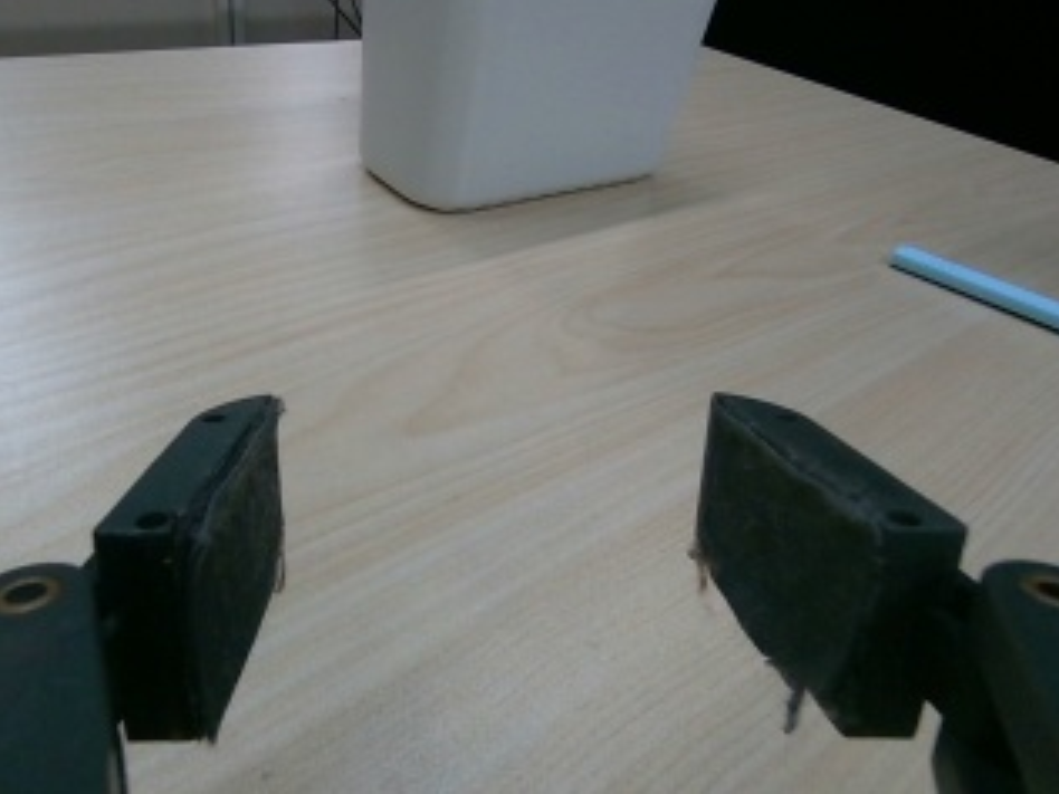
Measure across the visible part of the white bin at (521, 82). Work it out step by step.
Actual size ≈ 13.9 cm
Edges: (363, 100), (678, 100)
Size in pixels = 678 - 363 = 315 px
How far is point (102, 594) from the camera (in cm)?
6.7
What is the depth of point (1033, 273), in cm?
32.0
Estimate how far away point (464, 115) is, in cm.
26.6
